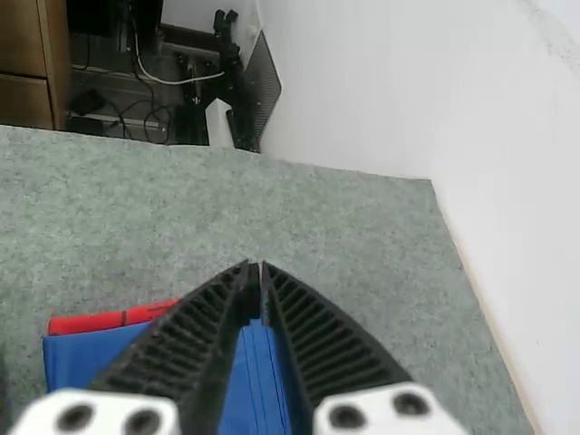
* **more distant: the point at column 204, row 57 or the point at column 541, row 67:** The point at column 204, row 57
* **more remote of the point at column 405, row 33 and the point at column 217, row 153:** The point at column 405, row 33
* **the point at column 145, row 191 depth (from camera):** 17 in
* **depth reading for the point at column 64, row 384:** 11 in
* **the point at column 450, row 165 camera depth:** 22 in
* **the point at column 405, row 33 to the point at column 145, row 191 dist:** 19 in
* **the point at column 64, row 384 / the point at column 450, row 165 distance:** 20 in
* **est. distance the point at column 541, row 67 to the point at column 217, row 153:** 14 in
